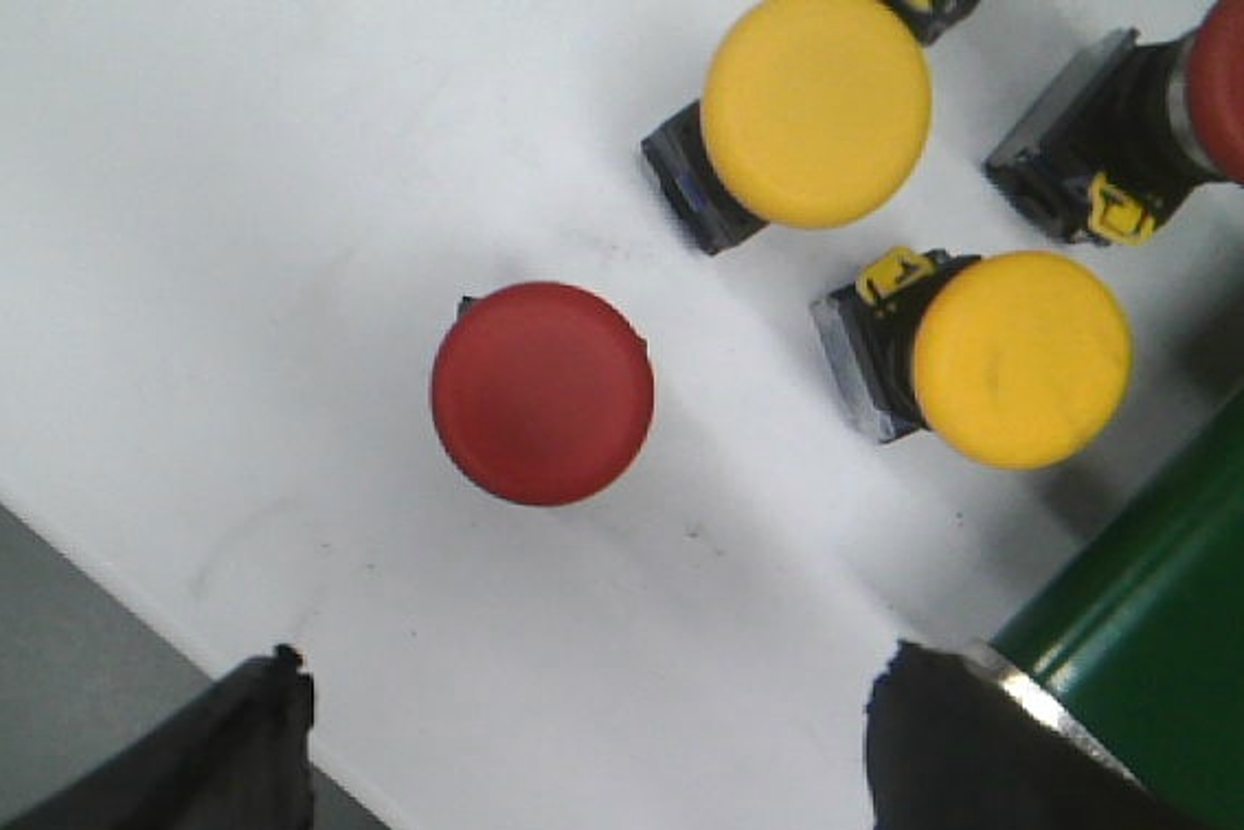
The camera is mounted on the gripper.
- I'm wondering whether the round glossy red mushroom-cap button is less wide than 20 mm. Return a boolean.
- false
- Can you tell how far the round glossy red mushroom-cap button is from the camera? Answer in a sentence.
- I'd say 183 mm.
- Guess how far the white matte table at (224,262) is from the lens. Tell me briefly.
- Close to 247 mm.
